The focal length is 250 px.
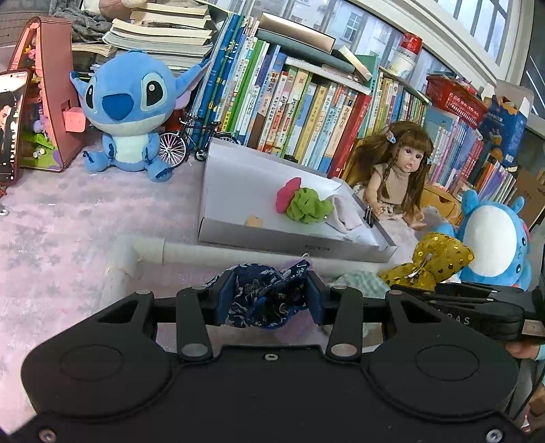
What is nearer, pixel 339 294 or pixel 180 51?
pixel 339 294

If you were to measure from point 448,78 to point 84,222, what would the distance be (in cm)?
88.9

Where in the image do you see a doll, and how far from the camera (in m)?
(398,170), 0.488 m

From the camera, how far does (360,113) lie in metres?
0.500

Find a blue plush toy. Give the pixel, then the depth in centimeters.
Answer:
(129,108), 27.2 centimeters

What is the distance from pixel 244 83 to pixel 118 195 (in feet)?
1.020

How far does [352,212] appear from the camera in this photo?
1.310 feet

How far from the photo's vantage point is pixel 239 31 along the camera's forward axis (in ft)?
1.190

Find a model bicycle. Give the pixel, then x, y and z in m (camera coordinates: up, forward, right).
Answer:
(183, 139), at (0.133, 0.419, -0.154)

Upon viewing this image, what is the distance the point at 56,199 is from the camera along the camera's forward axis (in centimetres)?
24.3

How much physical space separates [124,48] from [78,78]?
0.095 meters

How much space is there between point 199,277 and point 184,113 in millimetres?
309

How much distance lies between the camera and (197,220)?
316 millimetres

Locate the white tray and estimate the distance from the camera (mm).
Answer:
[238, 232], 280 mm

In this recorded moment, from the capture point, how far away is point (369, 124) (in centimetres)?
58.0

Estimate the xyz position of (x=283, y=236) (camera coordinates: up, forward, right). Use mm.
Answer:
(-24, 295, 14)

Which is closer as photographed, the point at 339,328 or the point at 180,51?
the point at 339,328

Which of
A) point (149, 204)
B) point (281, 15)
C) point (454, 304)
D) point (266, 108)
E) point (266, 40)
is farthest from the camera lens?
point (281, 15)

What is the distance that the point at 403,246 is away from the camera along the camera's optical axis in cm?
45.0

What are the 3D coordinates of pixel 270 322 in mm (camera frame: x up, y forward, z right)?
(-59, 132, 0)

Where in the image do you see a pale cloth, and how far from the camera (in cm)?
[344, 211], 39.2 cm

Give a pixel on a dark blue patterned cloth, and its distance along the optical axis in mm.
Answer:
(265, 300), 131 mm

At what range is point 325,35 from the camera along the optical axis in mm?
418
